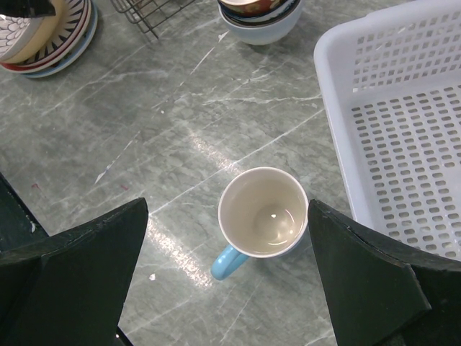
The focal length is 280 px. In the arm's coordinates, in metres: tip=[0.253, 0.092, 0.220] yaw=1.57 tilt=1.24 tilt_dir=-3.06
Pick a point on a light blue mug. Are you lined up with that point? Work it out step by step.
Light blue mug: pixel (264, 202)
Going straight down, the gripper lands at: (272, 244)
Gap right in the image ≈ -0.005 m
Gap up in the image ≈ 0.046 m
Image right, in the arm's axes = (cos(yaw), sin(yaw)) = (cos(1.57), sin(1.57)) = (0.001, 1.000)
Image up, in the arm's axes = (-sin(yaw), cos(yaw)) = (-1.000, 0.001)
Move = gap right × image right + gap up × image up = -0.005 × (0.001, 1.000) + 0.046 × (-1.000, 0.001) = (-0.046, -0.005) m
Goal = tip + move = (0.253, 0.092) + (-0.046, -0.005) = (0.207, 0.087) m
Length of the move = √((-0.046)² + (-0.005)²) = 0.046 m
Lined up (within 0.02 m)? 0.046 ≥ 0.02, so no
